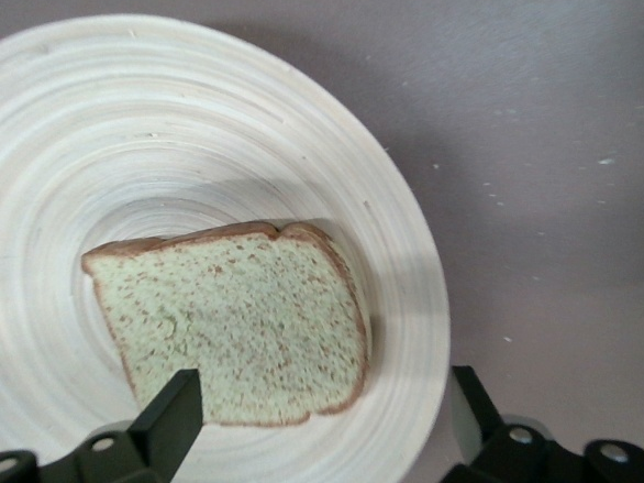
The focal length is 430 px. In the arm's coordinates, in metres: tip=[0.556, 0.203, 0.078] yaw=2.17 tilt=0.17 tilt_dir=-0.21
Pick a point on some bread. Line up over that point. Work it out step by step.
Bread: pixel (250, 304)
Going straight down, the gripper lands at: (344, 316)
Gap right in the image ≈ -0.050 m
Gap up in the image ≈ 0.004 m
Image right, in the arm's axes = (cos(yaw), sin(yaw)) = (cos(2.17), sin(2.17)) = (-0.564, 0.826)
Image up, in the arm's axes = (-sin(yaw), cos(yaw)) = (-0.826, -0.564)
Move = gap right * image right + gap up * image up = -0.050 * (-0.564, 0.826) + 0.004 * (-0.826, -0.564) = (0.025, -0.044) m
Target = tip + move = (0.556, 0.203) + (0.025, -0.044) = (0.581, 0.159) m
Distance to move = sqrt(0.025^2 + (-0.044)^2) = 0.051 m
Lined up before moving (within 0.02 m)? 0.051 >= 0.02, so no
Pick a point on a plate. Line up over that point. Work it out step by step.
Plate: pixel (147, 125)
Going straight down, the gripper lands at: (344, 316)
Gap right in the image ≈ -0.096 m
Gap up in the image ≈ 0.095 m
Image right, in the arm's axes = (cos(yaw), sin(yaw)) = (cos(2.17), sin(2.17)) = (-0.564, 0.826)
Image up, in the arm's axes = (-sin(yaw), cos(yaw)) = (-0.826, -0.564)
Move = gap right * image right + gap up * image up = -0.096 * (-0.564, 0.826) + 0.095 * (-0.826, -0.564) = (-0.024, -0.133) m
Target = tip + move = (0.556, 0.203) + (-0.024, -0.133) = (0.532, 0.070) m
Distance to move = sqrt((-0.024)^2 + (-0.133)^2) = 0.135 m
Lined up before moving (within 0.02 m)? 0.135 >= 0.02, so no
